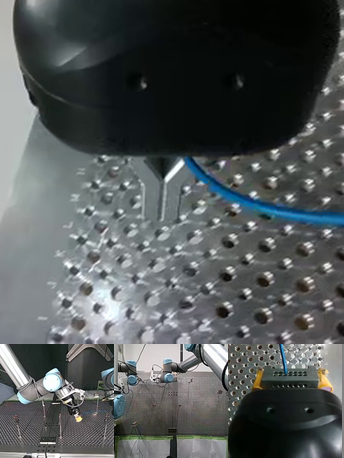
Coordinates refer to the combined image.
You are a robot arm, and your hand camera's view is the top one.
- range to pixel (235, 230): 0.261 m
- range to pixel (82, 278): 0.259 m
- range to pixel (119, 181): 0.289 m
- range to pixel (273, 243): 0.255 m
- range to pixel (304, 287): 0.241 m
